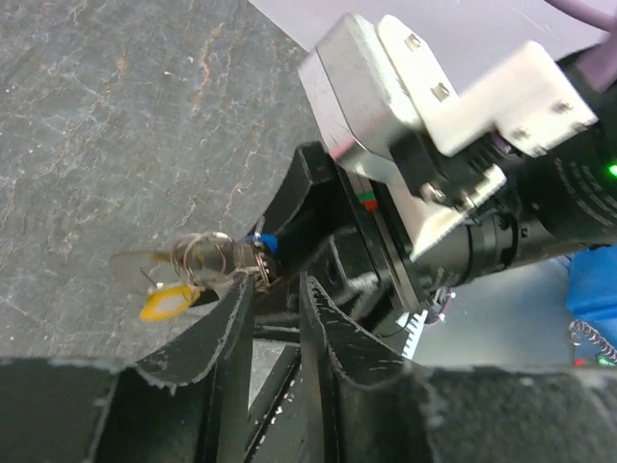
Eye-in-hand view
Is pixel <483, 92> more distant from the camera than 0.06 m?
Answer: yep
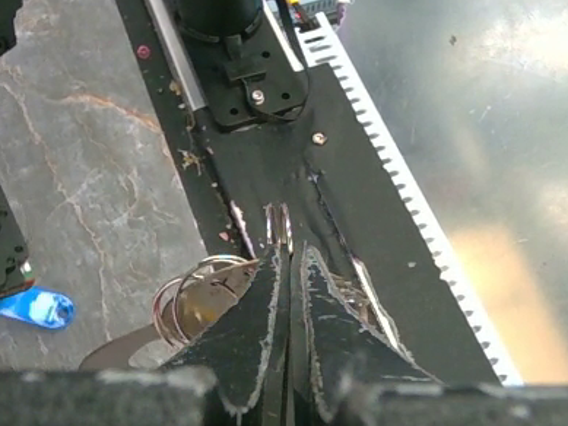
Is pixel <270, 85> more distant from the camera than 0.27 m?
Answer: yep
